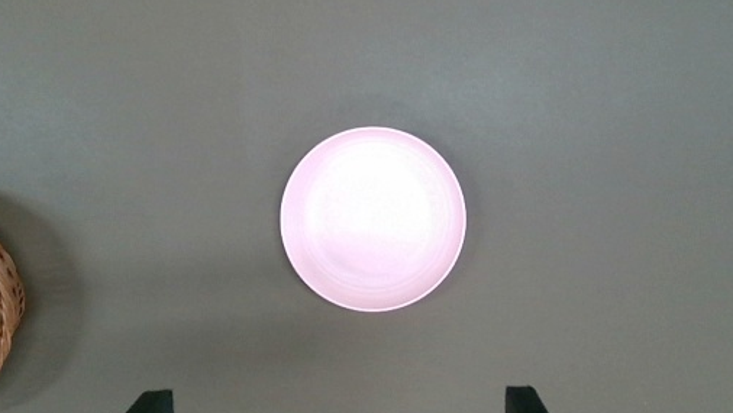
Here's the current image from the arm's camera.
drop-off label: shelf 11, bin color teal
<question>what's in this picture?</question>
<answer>a round, pale pink plate sits on a plain grey surface, with the edge of a woven basket at the left and two dark gripper tips at the bottom.</answer>
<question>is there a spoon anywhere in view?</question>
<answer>no, there's no spoon in view.</answer>
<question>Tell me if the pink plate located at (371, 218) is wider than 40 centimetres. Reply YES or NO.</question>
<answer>NO</answer>
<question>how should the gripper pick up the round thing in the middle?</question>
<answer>gently, by the rim</answer>
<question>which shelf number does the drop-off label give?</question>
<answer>the label says shelf 11.</answer>
